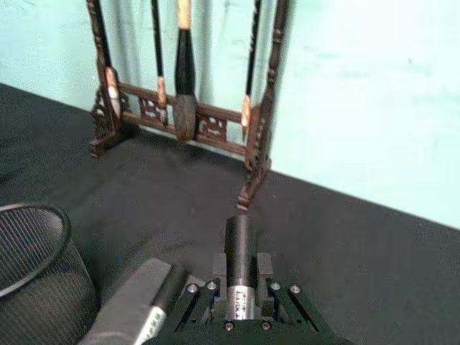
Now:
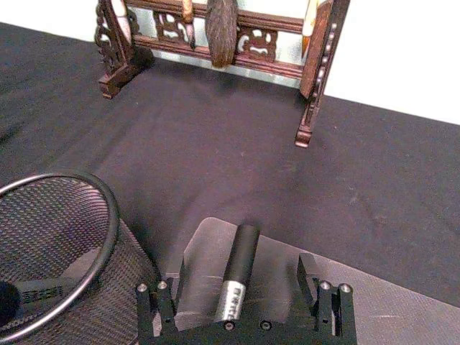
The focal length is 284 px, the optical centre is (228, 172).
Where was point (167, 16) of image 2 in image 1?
[148, 101]
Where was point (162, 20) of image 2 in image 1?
[144, 104]
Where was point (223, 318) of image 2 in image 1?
[141, 336]
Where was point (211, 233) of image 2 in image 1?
[150, 271]
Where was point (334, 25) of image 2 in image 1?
[263, 120]
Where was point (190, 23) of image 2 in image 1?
[164, 108]
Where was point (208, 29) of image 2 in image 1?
[174, 114]
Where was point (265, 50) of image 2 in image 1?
[218, 132]
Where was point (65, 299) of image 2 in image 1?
[16, 285]
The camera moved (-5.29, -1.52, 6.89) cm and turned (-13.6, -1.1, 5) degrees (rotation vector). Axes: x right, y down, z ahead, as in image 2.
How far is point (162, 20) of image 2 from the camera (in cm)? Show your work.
Match in image 1: (144, 104)
Lens distortion: small
Without the rotation = (144, 104) rotated by (13.6, 1.1, -5) degrees = (134, 36)
Shift in x = 134 - 162 = -28 px
Pixels from centre = 134 - 228 = -94 px
Depth = (focal length · move right - pixels from centre · move ahead) / shift = (284 · (-5.29) - (-94) · 6.89) / (-28) = (-1502.36 - (-647.66)) / (-28) = -854.7 / (-28) = 30.5 cm
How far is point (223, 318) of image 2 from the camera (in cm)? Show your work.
Match in image 1: (141, 336)
Lens distortion: small
Without the rotation = (141, 336) rotated by (13.6, 1.1, -5) degrees = (166, 261)
Shift in x = 166 - 223 = -57 px
Pixels from centre = 166 - 228 = -62 px
Depth = (focal length · move right - pixels from centre · move ahead) / shift = (284 · (-5.29) - (-62) · 6.89) / (-57) = (-1502.36 - (-427.18)) / (-57) = -1075.18 / (-57) = 18.9 cm
